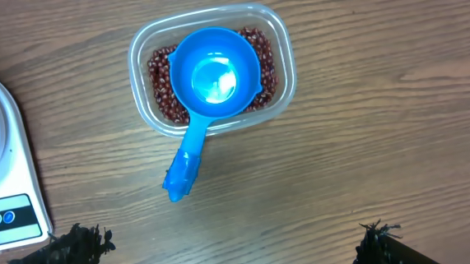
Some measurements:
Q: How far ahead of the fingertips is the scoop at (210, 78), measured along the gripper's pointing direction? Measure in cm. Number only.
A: 23.0
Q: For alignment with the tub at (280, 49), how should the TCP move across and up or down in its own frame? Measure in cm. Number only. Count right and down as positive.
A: (4.7, -4.8)
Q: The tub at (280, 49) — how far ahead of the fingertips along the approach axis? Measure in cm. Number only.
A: 21.6
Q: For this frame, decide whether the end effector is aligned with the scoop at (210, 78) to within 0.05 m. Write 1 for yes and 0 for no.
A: 1
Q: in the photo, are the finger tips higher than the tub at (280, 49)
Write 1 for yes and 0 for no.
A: 0
